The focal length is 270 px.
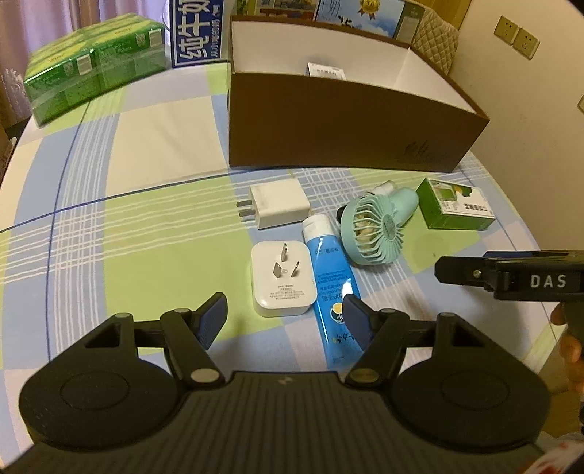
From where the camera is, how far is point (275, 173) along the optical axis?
0.307 metres

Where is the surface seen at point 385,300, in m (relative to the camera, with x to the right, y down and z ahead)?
(0.095, 0.064, 0.240)

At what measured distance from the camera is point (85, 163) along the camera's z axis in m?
0.272

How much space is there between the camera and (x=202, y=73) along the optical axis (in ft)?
1.356

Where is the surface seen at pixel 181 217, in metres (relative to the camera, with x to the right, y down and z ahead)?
(-0.103, -0.015, 0.257)

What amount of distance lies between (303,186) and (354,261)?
0.104m

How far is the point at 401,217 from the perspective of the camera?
261 mm

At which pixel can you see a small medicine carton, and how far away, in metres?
(326,70), 0.394 metres

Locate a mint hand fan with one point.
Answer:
(377, 229)

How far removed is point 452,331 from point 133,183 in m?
0.311

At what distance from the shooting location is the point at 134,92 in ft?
1.189

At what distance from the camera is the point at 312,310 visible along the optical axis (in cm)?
22.6

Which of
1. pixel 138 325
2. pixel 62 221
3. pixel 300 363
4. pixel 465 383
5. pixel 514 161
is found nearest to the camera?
pixel 465 383

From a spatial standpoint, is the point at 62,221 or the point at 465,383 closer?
the point at 465,383

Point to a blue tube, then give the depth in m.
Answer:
(330, 280), 0.229 m

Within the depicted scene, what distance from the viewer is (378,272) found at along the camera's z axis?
0.256 metres

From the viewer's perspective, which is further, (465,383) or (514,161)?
(514,161)

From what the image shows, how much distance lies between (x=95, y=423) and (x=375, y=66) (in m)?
0.579

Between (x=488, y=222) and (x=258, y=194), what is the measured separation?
30.9 centimetres

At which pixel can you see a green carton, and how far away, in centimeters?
[456, 209], 27.9 centimeters

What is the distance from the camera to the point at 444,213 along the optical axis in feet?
0.891

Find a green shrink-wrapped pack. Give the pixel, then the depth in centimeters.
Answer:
(91, 61), 28.6 centimeters

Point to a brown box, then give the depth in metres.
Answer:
[328,123], 0.265 metres
